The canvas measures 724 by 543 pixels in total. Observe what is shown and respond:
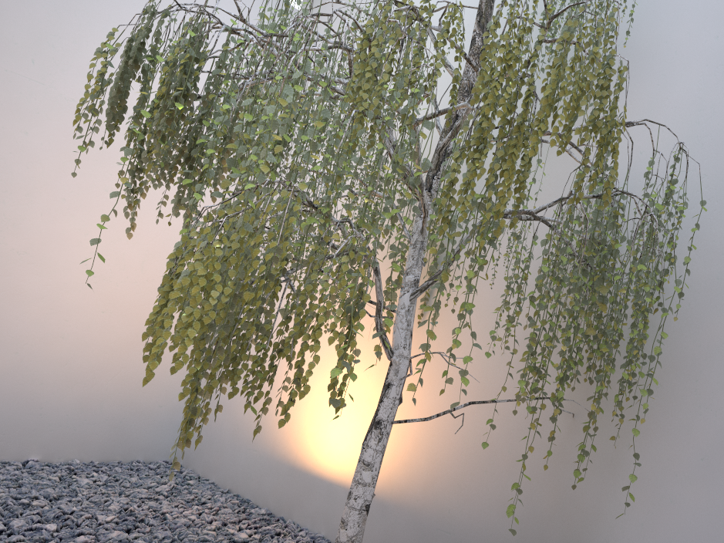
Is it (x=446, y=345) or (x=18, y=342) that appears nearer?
(x=446, y=345)

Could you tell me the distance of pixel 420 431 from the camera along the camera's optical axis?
3222 mm

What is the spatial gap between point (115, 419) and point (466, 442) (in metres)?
2.47

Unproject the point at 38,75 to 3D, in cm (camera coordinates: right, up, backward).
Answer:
(-167, 103, -415)

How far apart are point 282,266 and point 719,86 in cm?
196

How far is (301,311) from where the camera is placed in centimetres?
183

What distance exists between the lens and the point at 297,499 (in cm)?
377

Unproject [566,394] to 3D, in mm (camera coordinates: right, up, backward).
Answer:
(857, -526, -2654)

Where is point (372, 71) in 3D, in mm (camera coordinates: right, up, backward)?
(24, 580, -1997)

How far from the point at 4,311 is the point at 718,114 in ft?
12.4

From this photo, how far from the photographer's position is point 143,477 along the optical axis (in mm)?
4280

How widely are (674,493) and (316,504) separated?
205cm

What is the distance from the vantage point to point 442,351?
3245 mm

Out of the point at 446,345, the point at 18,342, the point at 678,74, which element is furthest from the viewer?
the point at 18,342

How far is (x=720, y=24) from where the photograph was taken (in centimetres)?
254

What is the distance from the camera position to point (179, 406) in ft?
15.6

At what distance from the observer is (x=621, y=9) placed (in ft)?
9.70

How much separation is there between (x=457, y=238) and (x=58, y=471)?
8.50 feet

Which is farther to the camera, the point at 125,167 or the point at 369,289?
the point at 125,167

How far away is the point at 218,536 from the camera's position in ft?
11.1

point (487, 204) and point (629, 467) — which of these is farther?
point (629, 467)

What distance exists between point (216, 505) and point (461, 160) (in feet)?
8.92

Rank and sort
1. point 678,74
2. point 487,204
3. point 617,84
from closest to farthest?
point 487,204 → point 617,84 → point 678,74
